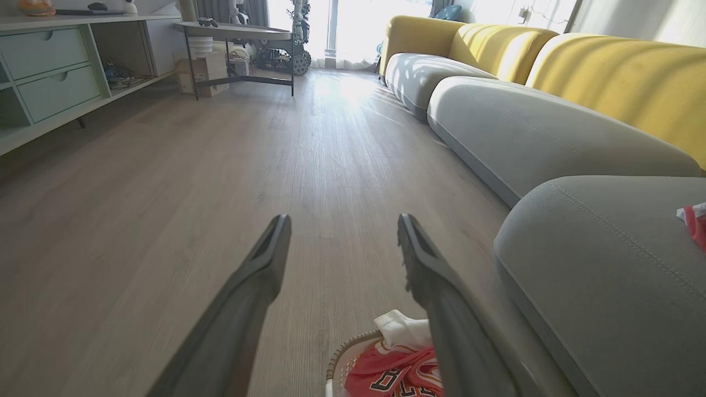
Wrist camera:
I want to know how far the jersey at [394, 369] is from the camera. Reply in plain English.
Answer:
The estimated depth of the jersey at [394, 369] from the camera is 42.7 centimetres.
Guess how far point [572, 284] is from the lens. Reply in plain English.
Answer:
Point [572, 284] is at a depth of 48.4 centimetres.
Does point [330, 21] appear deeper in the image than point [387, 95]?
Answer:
Yes.
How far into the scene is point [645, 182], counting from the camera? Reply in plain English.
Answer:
Point [645, 182] sits 54.5 centimetres from the camera.
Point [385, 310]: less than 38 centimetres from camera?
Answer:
No.
